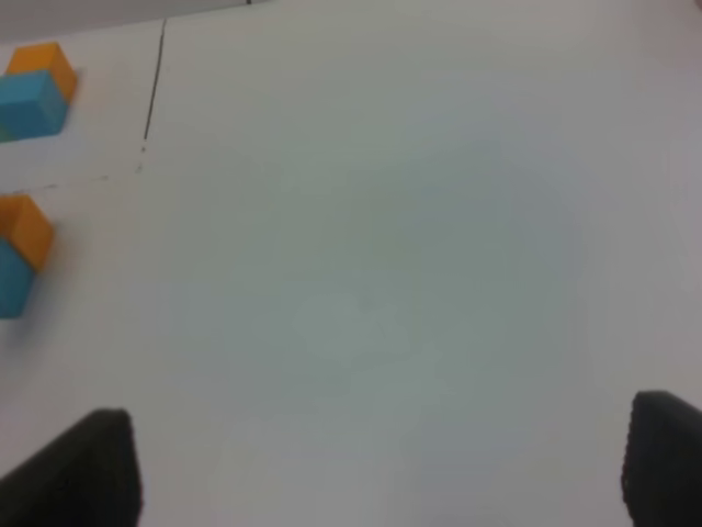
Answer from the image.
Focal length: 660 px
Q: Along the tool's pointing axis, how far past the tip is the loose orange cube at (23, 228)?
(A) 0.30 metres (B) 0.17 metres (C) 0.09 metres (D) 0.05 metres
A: (A)
